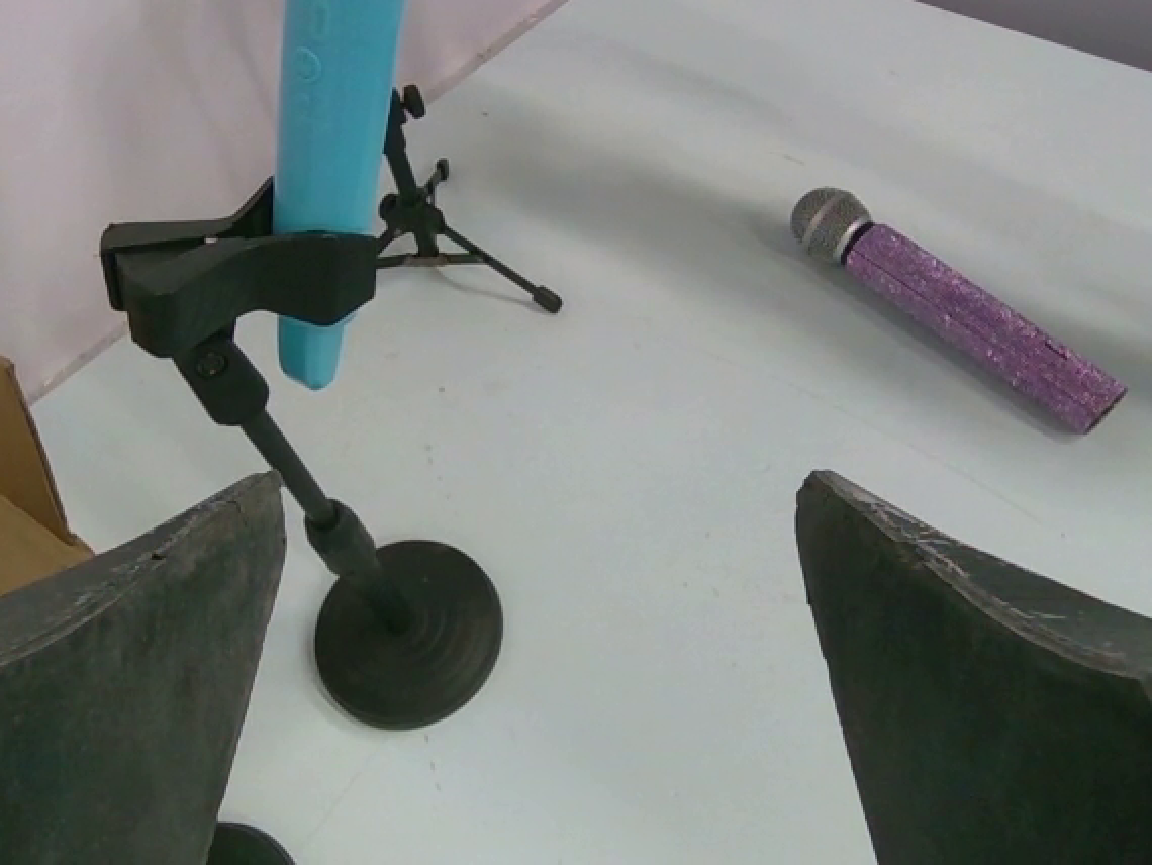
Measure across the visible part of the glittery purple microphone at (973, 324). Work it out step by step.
True size: about 23.5 cm
Edge pixels: (799, 202), (1103, 415)
Size in the image = sqrt((1103 - 799)^2 + (415 - 202)^2) = 371 px
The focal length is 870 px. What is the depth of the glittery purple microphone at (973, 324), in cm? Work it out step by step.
Depth = focal length * true size / size in the image = 870 * 23.5 / 371 = 55.1 cm
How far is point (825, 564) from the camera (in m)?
0.13
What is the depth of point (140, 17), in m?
0.60
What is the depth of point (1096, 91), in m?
0.69
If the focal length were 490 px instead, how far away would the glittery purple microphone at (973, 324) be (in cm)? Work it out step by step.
Depth = focal length * true size / size in the image = 490 * 23.5 / 371 = 31.0 cm
